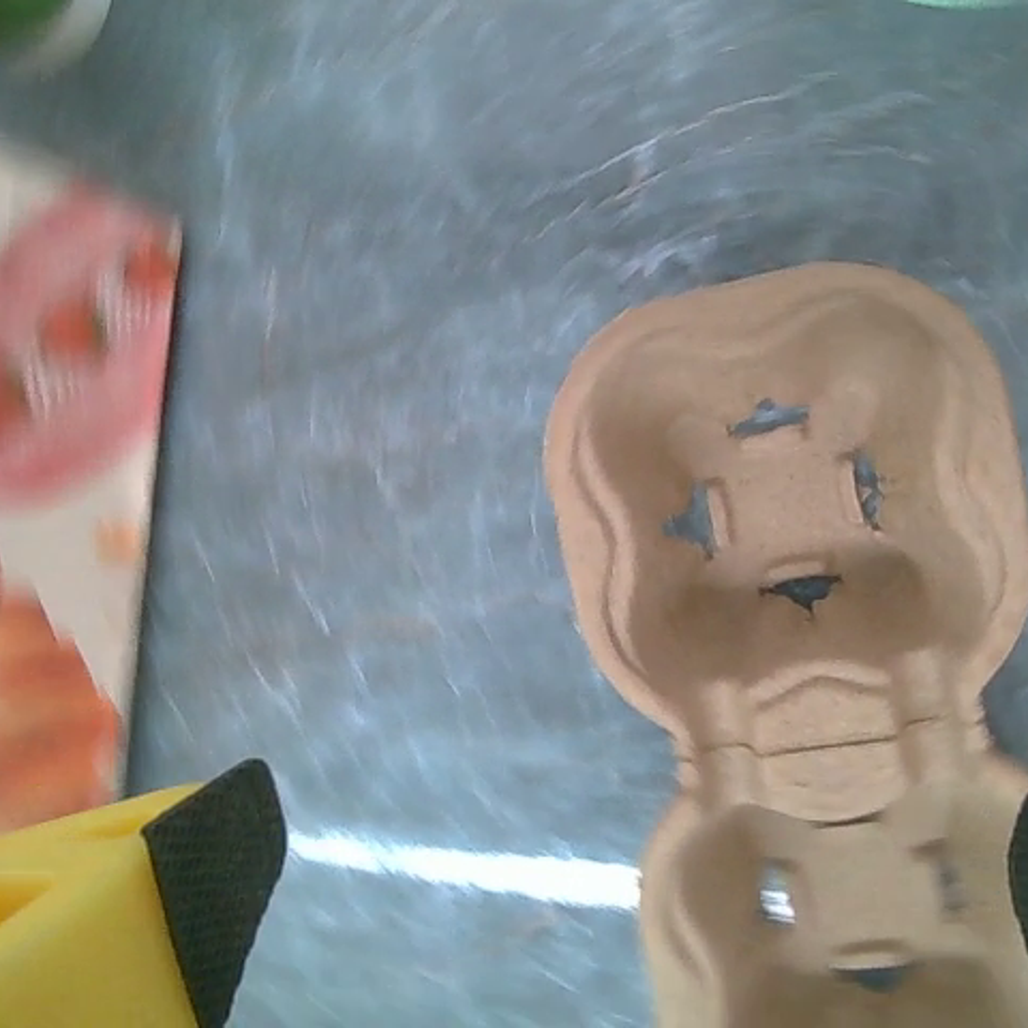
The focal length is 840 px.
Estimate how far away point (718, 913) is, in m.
0.211
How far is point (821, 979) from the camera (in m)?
0.232
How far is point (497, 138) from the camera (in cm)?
24.7
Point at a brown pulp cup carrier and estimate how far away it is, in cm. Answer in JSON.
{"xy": [787, 472], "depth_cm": 23.2}
